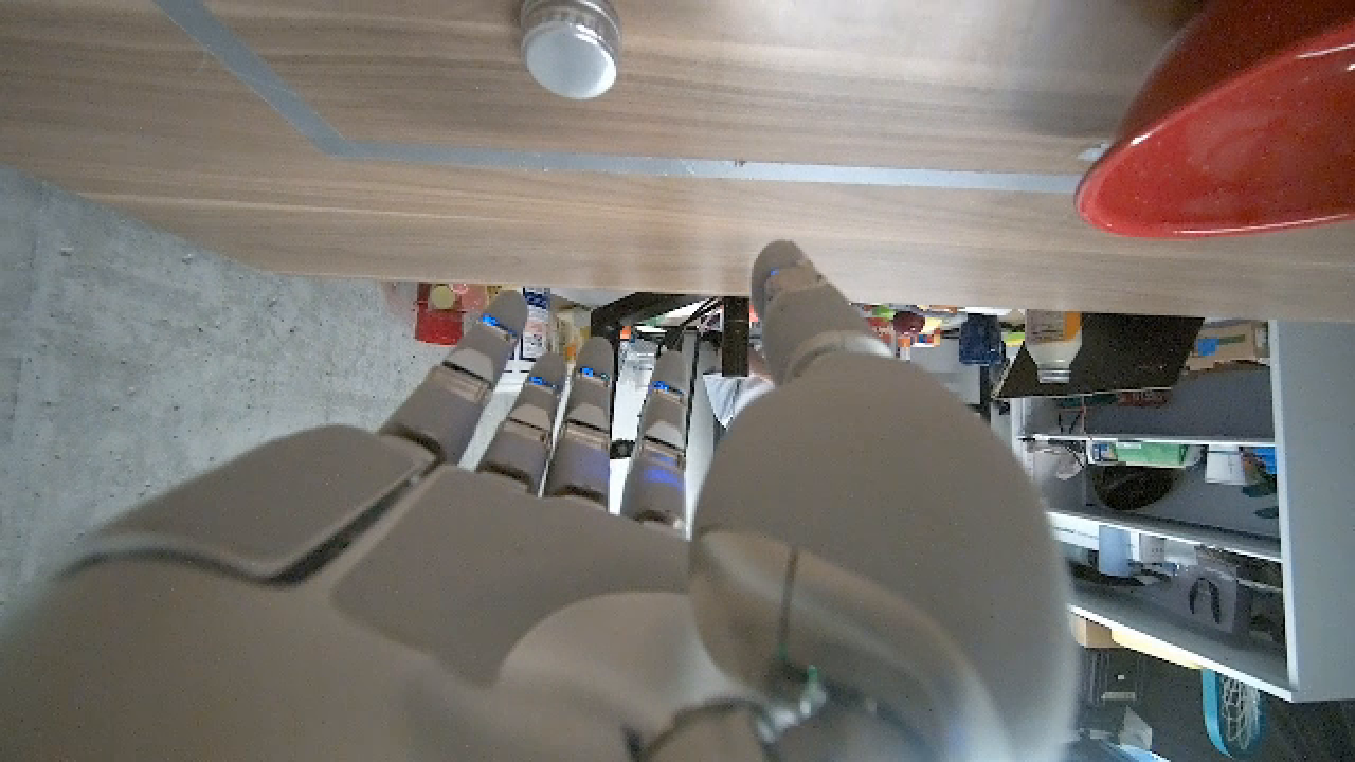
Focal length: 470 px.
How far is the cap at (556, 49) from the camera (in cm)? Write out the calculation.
Real size ~ 3.7 cm
Opposite edges: (519, 49), (619, 49)
Size in the image = 619 - 519 = 100 px
Depth = focal length * real size / size in the image = 470 * 3.7 / 100 = 17.4 cm
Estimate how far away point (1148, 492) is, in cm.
186.7
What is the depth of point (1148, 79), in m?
0.154
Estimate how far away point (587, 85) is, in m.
0.187
